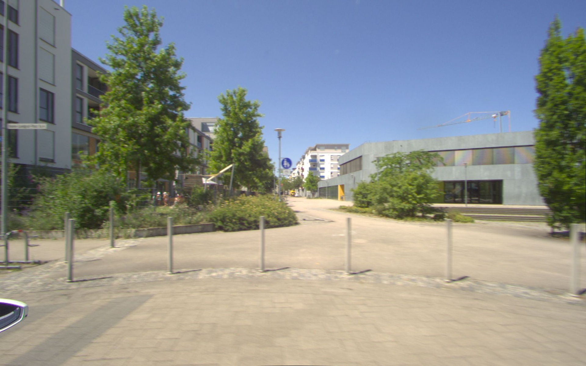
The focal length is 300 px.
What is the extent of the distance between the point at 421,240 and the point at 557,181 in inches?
182

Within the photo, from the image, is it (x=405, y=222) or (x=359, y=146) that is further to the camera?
(x=359, y=146)

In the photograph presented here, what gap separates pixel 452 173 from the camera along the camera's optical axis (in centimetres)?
3784

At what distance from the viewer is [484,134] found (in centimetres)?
3631

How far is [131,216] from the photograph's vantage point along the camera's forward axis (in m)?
9.21

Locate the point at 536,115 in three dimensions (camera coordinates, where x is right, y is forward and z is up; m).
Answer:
(8.06, 9.95, 2.33)

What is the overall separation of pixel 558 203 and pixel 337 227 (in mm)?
7051

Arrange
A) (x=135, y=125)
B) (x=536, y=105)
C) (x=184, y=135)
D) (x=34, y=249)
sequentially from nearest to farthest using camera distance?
(x=34, y=249) < (x=536, y=105) < (x=184, y=135) < (x=135, y=125)

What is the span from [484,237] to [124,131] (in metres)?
13.0

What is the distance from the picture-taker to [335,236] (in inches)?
364

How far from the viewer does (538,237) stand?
9587mm

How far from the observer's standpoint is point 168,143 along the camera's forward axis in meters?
12.8

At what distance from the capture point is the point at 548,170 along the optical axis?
942cm

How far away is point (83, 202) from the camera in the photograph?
9.01 m

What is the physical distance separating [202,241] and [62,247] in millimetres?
3205

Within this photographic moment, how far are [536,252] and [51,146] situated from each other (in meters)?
28.8

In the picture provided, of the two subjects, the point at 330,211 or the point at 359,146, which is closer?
the point at 330,211

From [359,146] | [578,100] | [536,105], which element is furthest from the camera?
[359,146]

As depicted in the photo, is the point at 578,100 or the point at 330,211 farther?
the point at 330,211

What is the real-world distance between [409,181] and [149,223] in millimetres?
12537

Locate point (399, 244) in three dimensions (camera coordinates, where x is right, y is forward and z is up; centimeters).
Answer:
(283, 794, -141)

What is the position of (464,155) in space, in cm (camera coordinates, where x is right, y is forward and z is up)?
(2135, 3741, 399)

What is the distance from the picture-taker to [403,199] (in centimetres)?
1698
